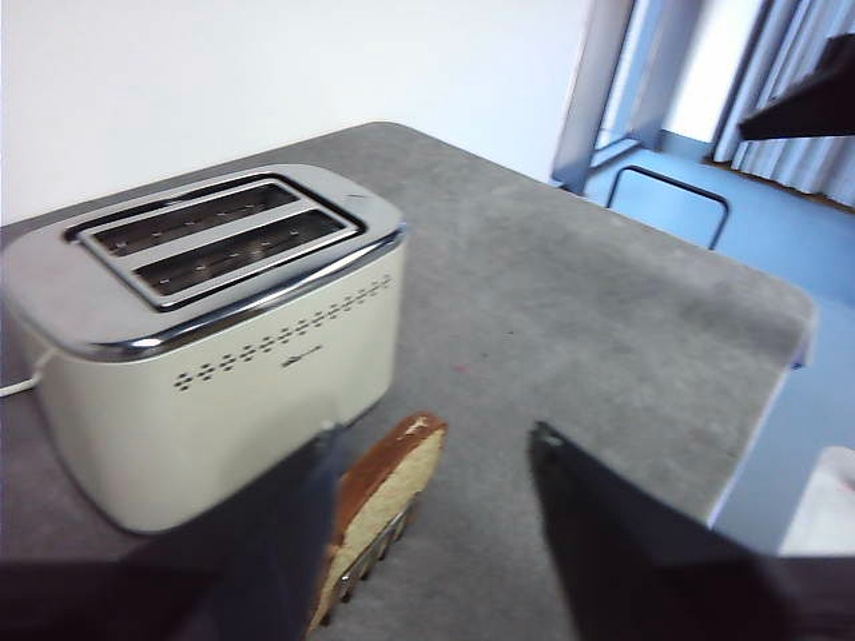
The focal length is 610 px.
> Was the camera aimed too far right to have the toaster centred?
Yes
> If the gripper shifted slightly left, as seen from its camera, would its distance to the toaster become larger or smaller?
Smaller
